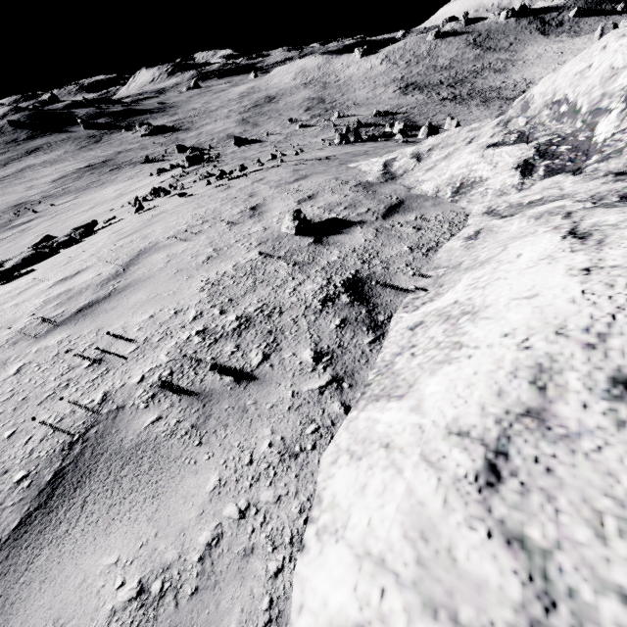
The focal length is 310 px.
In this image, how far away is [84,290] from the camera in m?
4.16

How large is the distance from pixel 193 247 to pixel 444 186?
379 cm

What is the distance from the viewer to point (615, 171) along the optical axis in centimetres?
277

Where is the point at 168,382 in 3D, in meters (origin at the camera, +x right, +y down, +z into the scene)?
(-0.94, 0.45, 2.04)

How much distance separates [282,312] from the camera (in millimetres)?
2531

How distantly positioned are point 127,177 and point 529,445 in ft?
156

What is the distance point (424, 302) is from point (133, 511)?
1.98 meters

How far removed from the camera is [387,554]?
0.98 metres

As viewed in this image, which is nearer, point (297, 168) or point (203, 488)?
point (203, 488)

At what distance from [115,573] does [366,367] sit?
1410 mm

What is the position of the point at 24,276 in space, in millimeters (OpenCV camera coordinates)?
(-6424, -818, 6980)

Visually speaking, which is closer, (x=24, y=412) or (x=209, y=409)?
(x=209, y=409)

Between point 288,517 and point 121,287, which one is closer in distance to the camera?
point 288,517

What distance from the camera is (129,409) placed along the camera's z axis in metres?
1.90

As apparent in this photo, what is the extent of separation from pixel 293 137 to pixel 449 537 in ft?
161

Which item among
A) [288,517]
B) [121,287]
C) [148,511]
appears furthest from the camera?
[121,287]

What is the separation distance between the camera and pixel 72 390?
224 cm

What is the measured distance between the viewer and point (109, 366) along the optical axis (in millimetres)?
2383

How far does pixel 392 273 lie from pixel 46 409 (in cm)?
278

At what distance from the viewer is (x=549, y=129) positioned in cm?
415

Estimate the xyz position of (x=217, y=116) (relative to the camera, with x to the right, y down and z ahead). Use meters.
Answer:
(-23.96, -49.51, 78.62)

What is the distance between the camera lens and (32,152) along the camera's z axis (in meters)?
76.1

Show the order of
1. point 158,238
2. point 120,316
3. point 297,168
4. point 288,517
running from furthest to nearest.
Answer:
point 297,168
point 158,238
point 120,316
point 288,517
